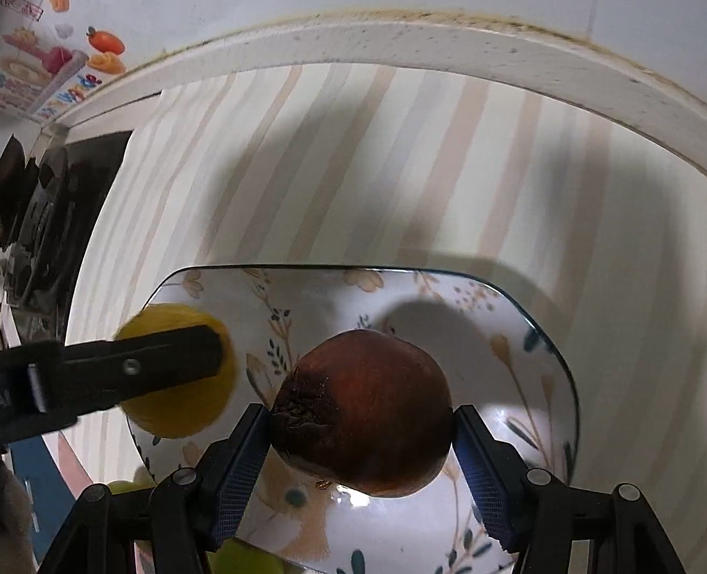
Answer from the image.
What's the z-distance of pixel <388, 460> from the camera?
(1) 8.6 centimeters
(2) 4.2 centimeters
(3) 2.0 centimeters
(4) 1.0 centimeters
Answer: 1
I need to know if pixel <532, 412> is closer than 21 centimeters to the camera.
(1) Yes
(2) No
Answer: 1
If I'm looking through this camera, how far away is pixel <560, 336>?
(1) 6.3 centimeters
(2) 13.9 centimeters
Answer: 2
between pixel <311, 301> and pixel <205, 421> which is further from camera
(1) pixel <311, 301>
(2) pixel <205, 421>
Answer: 1
